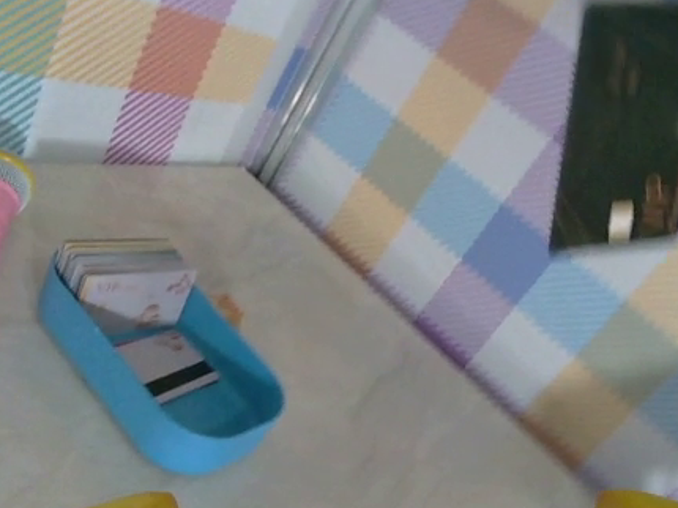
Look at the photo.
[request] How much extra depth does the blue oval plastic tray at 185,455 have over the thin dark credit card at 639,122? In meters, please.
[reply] Around 0.173 m
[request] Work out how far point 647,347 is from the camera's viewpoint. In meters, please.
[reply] Around 0.651 m
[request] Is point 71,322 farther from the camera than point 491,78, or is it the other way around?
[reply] Point 491,78
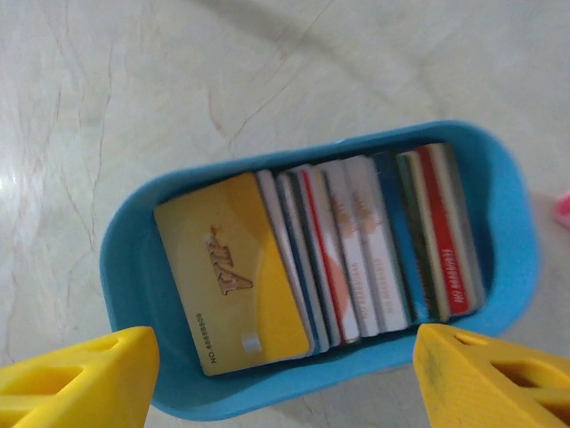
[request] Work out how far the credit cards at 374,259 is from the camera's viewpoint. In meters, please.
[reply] Around 0.169 m
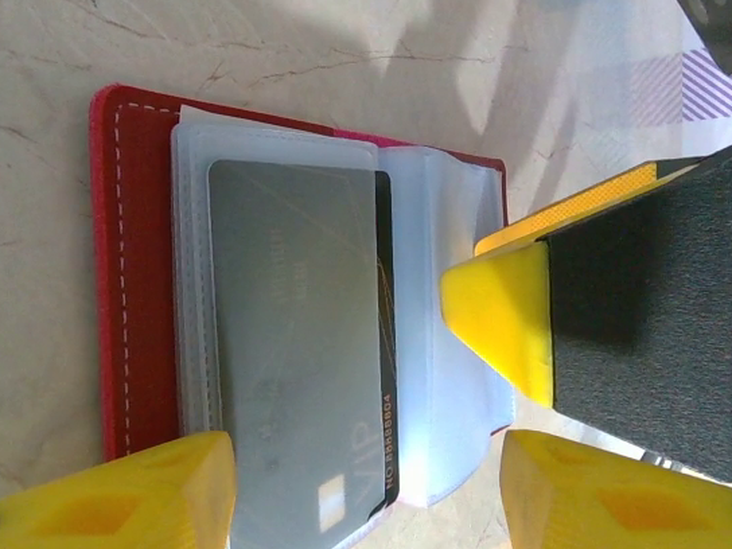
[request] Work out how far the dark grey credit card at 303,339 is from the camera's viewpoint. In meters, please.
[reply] Around 0.110 m
